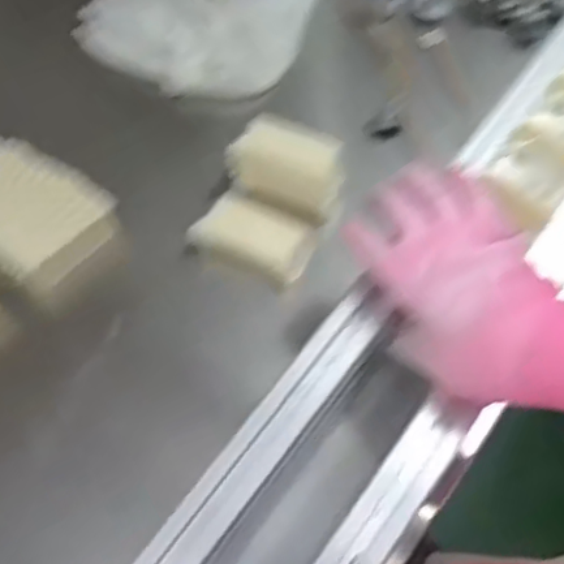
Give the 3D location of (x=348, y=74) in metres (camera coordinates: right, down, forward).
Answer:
(0.072, -0.224, 0.796)

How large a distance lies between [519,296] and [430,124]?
12.09 inches

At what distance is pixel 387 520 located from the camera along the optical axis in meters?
0.401

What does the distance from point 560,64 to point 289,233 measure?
0.235 meters

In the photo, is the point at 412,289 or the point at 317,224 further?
the point at 317,224

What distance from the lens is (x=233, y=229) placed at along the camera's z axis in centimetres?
58.4

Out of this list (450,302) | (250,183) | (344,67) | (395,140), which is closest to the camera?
(450,302)

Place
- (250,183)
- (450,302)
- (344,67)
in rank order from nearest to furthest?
(450,302), (250,183), (344,67)

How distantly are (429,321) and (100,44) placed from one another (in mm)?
435

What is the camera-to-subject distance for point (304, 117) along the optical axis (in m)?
0.795

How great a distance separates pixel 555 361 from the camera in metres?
0.361

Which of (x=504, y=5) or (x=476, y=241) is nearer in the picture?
(x=476, y=241)

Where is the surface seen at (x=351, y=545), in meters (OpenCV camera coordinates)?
(0.036, 0.137, 0.395)

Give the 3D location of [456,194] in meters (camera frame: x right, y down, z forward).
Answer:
(0.098, -0.049, 0.412)

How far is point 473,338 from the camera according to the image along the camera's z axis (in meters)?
0.384

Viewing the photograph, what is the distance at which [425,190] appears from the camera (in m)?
0.423

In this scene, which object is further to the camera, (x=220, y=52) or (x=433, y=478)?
(x=220, y=52)

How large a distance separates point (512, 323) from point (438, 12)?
0.419 m

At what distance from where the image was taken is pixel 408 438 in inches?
16.00

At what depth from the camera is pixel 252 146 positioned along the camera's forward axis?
57.4 cm

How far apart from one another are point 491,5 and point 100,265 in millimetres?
434

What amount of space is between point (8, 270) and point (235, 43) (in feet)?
0.875

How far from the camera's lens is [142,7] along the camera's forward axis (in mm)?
669
